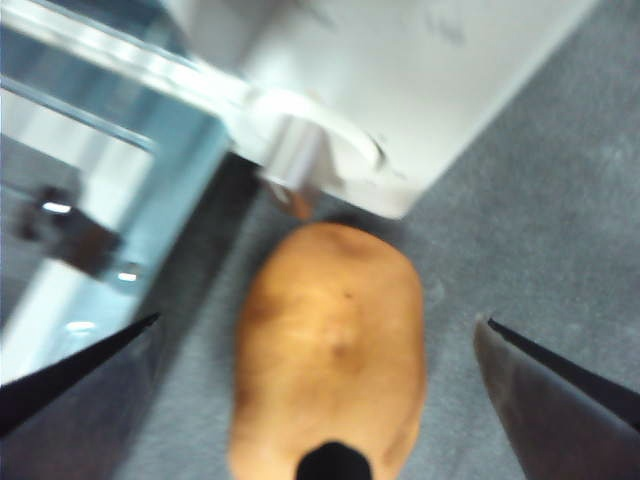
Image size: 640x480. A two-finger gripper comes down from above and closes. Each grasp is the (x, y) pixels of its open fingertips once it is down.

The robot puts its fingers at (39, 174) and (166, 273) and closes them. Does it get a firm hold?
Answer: Yes

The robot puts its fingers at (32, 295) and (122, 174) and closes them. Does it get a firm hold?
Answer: Yes

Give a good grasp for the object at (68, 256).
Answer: [[44, 315], [137, 173]]

